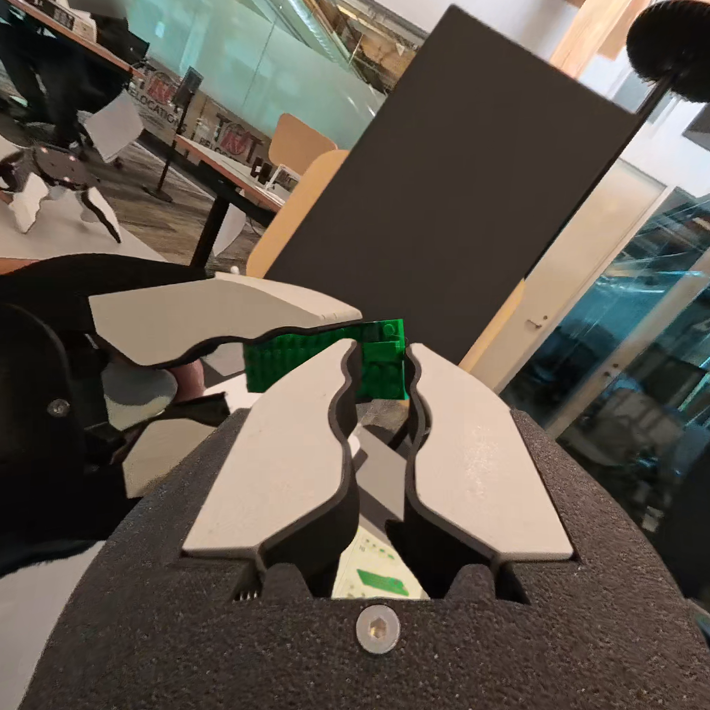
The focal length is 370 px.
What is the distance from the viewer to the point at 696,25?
105.8 cm

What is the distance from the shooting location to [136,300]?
0.13 metres

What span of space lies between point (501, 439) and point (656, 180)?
4.10 meters

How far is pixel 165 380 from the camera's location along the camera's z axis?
0.544 ft

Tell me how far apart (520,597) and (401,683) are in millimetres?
24

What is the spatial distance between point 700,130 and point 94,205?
3948 millimetres

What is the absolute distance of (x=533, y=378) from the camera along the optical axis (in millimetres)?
3872

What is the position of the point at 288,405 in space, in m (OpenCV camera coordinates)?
(-0.016, 0.014, 0.096)

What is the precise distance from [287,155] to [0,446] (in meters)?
2.10

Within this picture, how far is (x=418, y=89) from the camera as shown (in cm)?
50.3

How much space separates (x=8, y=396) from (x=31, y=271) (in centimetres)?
4.0

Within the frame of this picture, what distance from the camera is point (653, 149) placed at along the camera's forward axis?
295.4 cm

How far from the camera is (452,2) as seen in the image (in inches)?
131.26

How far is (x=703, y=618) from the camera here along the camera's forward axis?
683 mm

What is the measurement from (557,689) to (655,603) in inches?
0.94

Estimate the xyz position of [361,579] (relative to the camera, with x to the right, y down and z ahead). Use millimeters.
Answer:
(9, 254, 402)

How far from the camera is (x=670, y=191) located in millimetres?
2925

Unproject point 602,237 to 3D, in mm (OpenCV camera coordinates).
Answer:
(2245, -1042, 3227)
